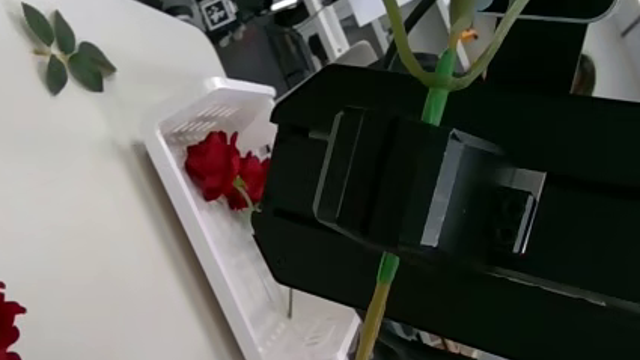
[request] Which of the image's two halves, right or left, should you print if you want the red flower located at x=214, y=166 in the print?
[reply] Left.
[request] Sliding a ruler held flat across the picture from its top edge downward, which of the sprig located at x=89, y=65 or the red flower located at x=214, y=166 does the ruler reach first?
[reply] The sprig.
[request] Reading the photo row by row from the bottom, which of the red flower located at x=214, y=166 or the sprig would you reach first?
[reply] The red flower.
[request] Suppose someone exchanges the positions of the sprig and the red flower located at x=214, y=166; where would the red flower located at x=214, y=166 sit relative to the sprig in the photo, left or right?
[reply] Left.
